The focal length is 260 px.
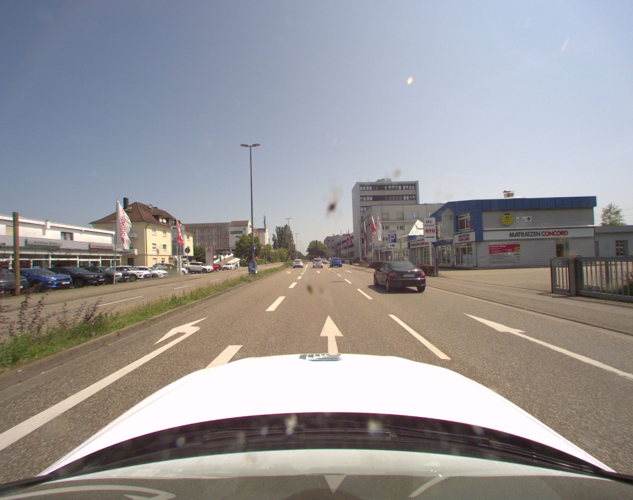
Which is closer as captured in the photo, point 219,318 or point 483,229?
point 219,318

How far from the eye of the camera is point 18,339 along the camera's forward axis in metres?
3.74

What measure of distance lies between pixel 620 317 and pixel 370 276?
1524cm

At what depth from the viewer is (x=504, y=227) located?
972 inches

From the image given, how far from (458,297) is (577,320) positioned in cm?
369

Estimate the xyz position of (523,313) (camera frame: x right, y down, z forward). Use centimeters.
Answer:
(544, 164, 669)

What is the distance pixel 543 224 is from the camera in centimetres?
2488

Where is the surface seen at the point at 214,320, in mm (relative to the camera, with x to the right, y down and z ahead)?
(-2610, 1781, 6511)

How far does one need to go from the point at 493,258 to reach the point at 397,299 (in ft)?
67.9

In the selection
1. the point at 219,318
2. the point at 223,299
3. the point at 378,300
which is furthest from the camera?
the point at 223,299

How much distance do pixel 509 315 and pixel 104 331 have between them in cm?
925

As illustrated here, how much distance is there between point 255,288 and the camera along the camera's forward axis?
13.5 metres

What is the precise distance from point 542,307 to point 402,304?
12.1ft

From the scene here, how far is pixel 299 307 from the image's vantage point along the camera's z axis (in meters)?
8.07

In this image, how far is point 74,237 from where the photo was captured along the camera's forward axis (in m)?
32.6

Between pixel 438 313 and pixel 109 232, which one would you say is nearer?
pixel 438 313

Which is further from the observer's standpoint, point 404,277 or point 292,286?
point 292,286

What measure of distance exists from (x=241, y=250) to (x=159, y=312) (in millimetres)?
75700

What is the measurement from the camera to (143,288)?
1872 centimetres

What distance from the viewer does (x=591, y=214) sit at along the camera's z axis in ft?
82.0

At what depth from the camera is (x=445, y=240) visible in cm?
3018

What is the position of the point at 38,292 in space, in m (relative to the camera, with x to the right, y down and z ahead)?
(-3.93, 0.59, 3.62)

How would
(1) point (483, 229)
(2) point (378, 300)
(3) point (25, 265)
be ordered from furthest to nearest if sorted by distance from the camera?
(1) point (483, 229)
(2) point (378, 300)
(3) point (25, 265)
